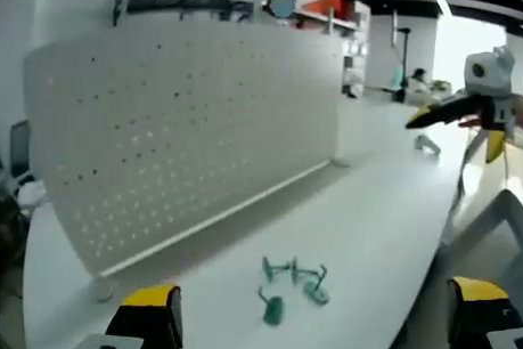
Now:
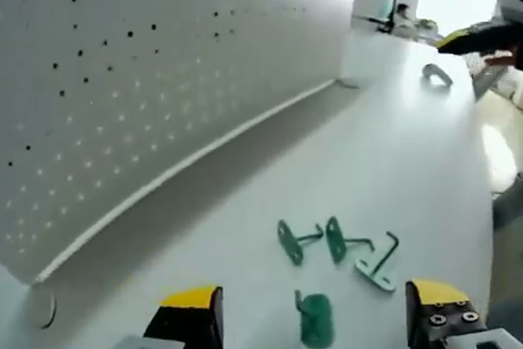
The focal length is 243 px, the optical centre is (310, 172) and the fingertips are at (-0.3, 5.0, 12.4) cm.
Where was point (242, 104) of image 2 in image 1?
[251, 182]
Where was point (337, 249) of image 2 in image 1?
[295, 275]
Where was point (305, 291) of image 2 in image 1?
[269, 294]
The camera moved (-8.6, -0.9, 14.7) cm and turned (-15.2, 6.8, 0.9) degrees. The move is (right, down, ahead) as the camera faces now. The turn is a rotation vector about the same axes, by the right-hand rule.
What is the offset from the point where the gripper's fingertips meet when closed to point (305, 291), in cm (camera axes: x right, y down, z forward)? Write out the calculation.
In image 1: (269, 294)
Lens distortion: too large to triangulate
Estimated depth ≈ 18.1 cm
Right of the camera ≈ -0.5 cm
Down from the camera ≈ 9.8 cm
Offset = (right, down, depth) − fingertips = (-0.5, 9.8, 18.1) − (-0.3, 5.0, 12.4) = (-0.2, 4.8, 5.7) cm
Between the fingers? no
